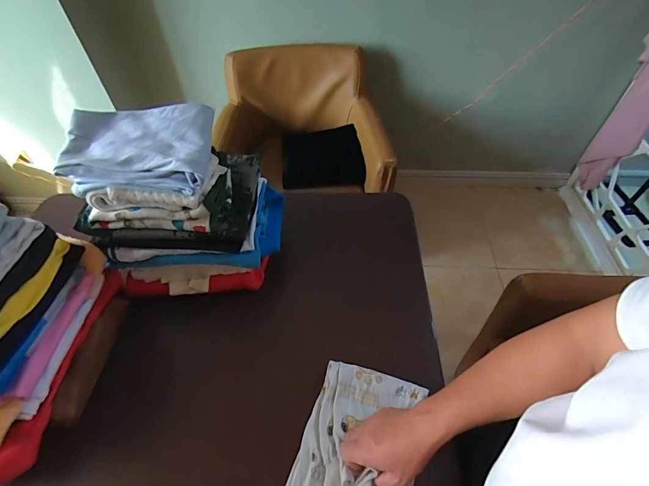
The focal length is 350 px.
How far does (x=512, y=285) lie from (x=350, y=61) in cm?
106.5

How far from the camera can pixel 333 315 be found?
0.918 m

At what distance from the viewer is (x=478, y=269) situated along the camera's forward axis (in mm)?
1803

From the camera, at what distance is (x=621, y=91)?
2.060m

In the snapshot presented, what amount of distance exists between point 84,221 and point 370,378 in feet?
1.891

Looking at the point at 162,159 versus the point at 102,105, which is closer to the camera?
the point at 162,159

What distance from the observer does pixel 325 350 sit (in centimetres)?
92.4

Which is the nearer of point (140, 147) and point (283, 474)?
point (140, 147)

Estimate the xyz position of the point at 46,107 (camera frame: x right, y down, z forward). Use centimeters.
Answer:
(-122.2, -59.4, 155.3)

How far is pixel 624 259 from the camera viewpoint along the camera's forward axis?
5.849 ft

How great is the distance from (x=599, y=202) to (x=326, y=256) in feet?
6.253

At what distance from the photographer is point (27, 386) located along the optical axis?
0.512 metres

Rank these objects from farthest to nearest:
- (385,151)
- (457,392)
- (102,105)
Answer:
(102,105) > (385,151) > (457,392)

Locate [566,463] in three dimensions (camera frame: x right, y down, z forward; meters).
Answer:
(0.183, 0.167, 0.268)

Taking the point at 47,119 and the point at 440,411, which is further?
the point at 47,119

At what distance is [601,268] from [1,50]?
287.1cm

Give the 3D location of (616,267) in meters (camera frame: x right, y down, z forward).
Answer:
(1.489, 0.123, 1.802)

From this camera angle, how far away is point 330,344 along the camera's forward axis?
0.921 meters

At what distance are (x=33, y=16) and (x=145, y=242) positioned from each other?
49.18 inches

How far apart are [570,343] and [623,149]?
1887 mm

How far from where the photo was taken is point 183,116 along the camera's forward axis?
584mm

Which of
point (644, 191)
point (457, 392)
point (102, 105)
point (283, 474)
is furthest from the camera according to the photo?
point (644, 191)

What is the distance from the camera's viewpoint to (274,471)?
2.681ft
